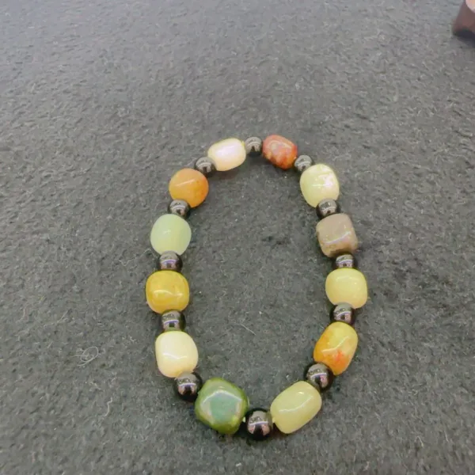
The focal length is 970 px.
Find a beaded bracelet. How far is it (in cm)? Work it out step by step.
Pixel: (174, 292)
Edges: (252, 437), (257, 138)
Apparent span = √((257 - 252)² + (437 - 138)²) = 299 px
True span ≈ 7.1 cm
Depth = focal length · true span / apparent span = 970 · 7.1 / 299 = 23.0 cm
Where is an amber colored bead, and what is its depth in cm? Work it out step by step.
Pixel: (336, 347)
Edges: (329, 367), (344, 323)
Apparent span = √((344 - 329)² + (367 - 323)²) = 46 px
True span ≈ 1.1 cm
Depth = focal length · true span / apparent span = 970 · 1.1 / 46 = 23.2 cm
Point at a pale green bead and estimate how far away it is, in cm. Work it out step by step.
Pixel: (170, 234)
Edges: (150, 238), (191, 230)
Apparent span = √((191 - 150)² + (238 - 230)²) = 42 px
True span ≈ 1.0 cm
Depth = focal length · true span / apparent span = 970 · 1.0 / 42 = 23.1 cm
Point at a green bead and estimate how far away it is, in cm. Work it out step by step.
Pixel: (221, 405)
Edges: (206, 381), (237, 431)
Apparent span = √((237 - 206)² + (431 - 381)²) = 59 px
True span ≈ 1.3 cm
Depth = focal length · true span / apparent span = 970 · 1.3 / 59 = 21.4 cm
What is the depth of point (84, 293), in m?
0.235
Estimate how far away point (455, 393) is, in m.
0.222
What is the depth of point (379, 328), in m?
0.230
